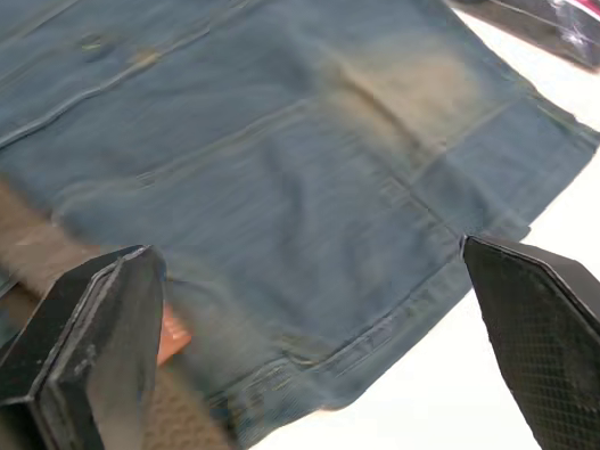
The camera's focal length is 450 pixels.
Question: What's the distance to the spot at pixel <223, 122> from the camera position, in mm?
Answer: Its depth is about 274 mm.

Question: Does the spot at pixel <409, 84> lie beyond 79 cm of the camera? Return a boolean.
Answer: False

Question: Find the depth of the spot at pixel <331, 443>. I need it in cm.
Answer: The depth is 20.5 cm.

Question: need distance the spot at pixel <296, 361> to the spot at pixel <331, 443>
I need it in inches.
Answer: Somewhere around 1.6 in.

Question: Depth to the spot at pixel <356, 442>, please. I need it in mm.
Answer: That's 208 mm.

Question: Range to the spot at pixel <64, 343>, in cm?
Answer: The spot at pixel <64, 343> sits about 6.0 cm away.

